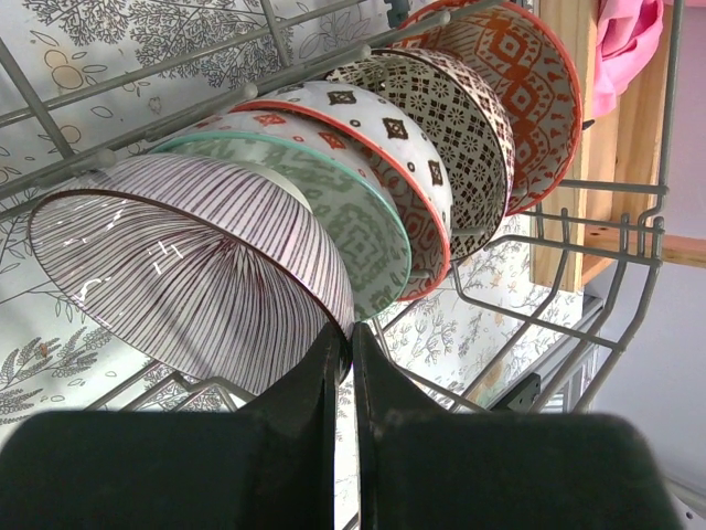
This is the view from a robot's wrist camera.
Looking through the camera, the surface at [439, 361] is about 41.8 cm away.
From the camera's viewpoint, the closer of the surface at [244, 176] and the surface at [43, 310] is the surface at [244, 176].
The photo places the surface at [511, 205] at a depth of 24.2 cm.
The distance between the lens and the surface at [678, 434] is 66.2 cm.
